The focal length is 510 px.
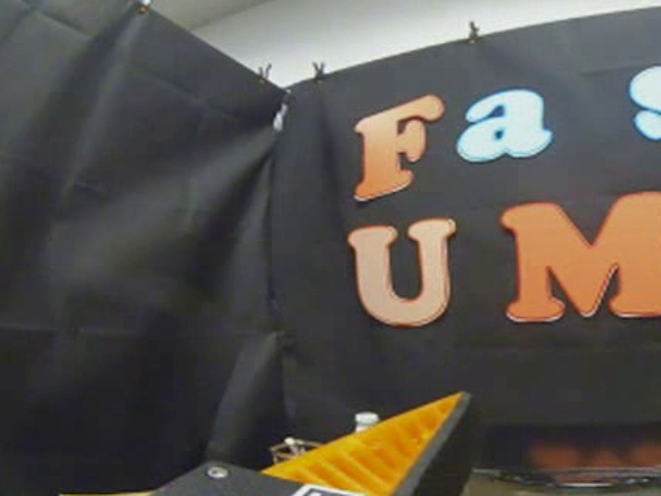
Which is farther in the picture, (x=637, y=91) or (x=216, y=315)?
(x=216, y=315)

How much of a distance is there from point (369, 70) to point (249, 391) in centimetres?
103.6

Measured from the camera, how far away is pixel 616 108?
35.68 inches

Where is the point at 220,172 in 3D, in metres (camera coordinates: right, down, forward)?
(-0.318, -0.216, 1.355)

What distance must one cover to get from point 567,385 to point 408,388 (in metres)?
0.38

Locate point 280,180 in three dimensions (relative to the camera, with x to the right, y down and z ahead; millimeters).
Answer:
(-156, -214, 1474)

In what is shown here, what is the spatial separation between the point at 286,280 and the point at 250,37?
1.69m

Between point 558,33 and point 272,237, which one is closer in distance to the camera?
point 558,33

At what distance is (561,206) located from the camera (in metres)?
0.95

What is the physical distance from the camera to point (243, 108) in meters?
1.46

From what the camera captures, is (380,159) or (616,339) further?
(380,159)

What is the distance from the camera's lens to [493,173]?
1068mm

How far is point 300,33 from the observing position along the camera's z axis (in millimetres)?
2208

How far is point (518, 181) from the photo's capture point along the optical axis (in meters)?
1.03

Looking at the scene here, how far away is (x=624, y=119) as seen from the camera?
89.0cm

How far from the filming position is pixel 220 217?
1329mm

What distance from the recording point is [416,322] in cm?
114.2

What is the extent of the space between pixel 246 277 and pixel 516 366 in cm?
75.3

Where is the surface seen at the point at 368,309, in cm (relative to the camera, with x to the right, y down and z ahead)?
(8.8, 16.8, 123.2)

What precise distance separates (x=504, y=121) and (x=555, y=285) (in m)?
0.45

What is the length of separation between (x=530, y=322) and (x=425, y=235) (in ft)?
1.09
